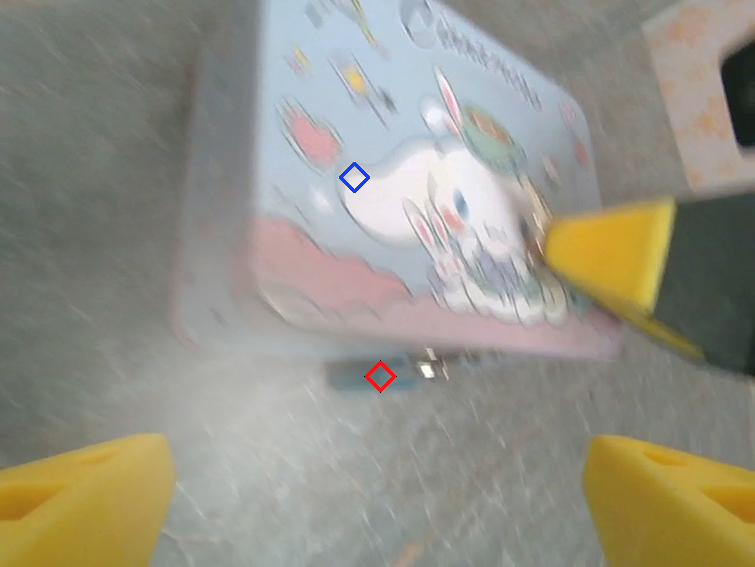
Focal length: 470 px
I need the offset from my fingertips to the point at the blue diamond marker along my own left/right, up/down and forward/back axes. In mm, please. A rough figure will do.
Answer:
left: 7 / up: 43 / forward: 56
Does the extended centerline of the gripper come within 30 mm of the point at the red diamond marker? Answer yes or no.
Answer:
no
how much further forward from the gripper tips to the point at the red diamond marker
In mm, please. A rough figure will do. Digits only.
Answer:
82
